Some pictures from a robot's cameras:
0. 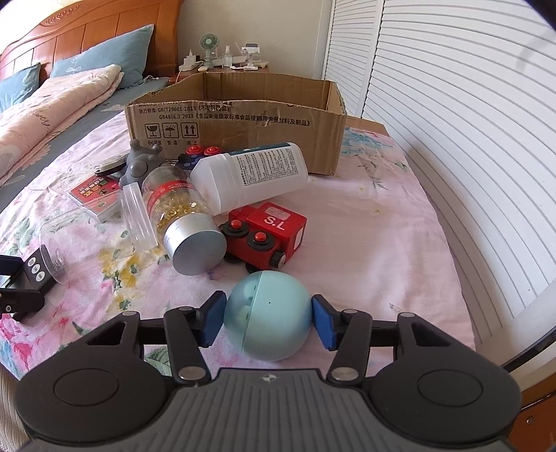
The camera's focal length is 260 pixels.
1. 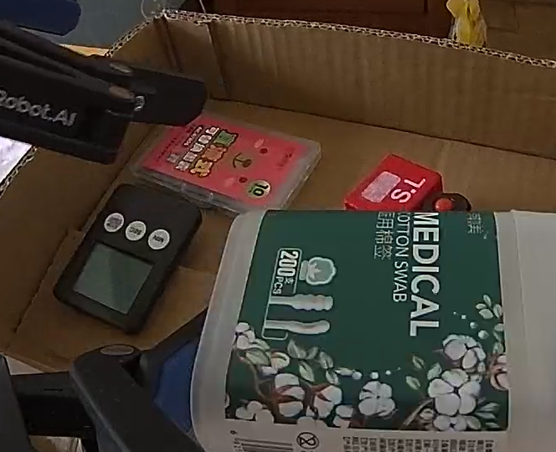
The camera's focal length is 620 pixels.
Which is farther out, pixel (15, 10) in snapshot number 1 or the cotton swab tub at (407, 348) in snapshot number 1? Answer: pixel (15, 10) in snapshot number 1
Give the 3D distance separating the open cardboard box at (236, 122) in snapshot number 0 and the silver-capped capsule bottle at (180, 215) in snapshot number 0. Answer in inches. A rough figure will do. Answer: 5 inches
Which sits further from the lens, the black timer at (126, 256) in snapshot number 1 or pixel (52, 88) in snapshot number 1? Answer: the black timer at (126, 256) in snapshot number 1
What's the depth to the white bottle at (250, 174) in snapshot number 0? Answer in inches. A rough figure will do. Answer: 7 inches
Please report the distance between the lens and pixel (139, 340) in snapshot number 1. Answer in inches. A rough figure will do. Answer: 11 inches
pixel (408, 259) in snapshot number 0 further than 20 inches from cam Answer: no
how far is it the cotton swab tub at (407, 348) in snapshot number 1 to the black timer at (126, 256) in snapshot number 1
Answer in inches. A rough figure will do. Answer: 8 inches
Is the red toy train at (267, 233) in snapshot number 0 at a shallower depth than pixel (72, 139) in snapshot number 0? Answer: yes
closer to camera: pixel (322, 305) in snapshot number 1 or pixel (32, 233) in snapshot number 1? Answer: pixel (322, 305) in snapshot number 1
